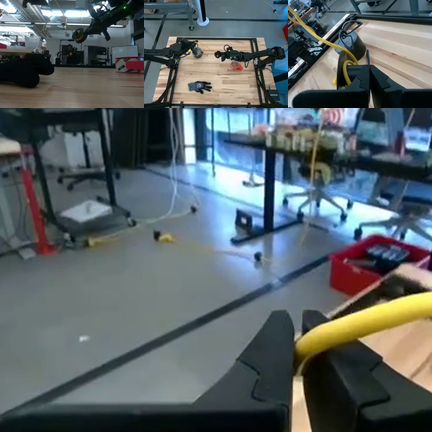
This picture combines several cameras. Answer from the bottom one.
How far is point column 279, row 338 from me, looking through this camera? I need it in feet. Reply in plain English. Relative to the camera, point column 279, row 338 sits at a depth of 0.3 ft.
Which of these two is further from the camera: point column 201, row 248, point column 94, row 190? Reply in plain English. Of point column 201, row 248 and point column 94, row 190, the camera is farther from point column 94, row 190.
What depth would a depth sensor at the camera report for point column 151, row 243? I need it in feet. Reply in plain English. The range from the camera to point column 151, row 243 is 10.7 ft.
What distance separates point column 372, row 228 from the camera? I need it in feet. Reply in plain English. In this image, the depth of point column 372, row 228 is roughly 10.8 ft.
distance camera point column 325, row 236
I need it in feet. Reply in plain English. The camera is separated from point column 325, row 236 by 10.8 ft.
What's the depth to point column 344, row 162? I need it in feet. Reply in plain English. Measured from the camera, point column 344, row 162 is 7.0 ft away.
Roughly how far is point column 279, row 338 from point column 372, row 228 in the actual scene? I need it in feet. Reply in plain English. The straight-line distance between point column 279, row 338 and point column 372, row 228 is 11.5 ft.
